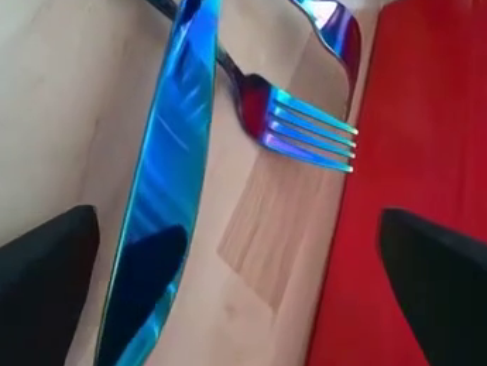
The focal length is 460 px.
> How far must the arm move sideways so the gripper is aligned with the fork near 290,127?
20 mm right
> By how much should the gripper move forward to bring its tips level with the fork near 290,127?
51 mm
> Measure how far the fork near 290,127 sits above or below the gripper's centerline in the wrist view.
8 mm up
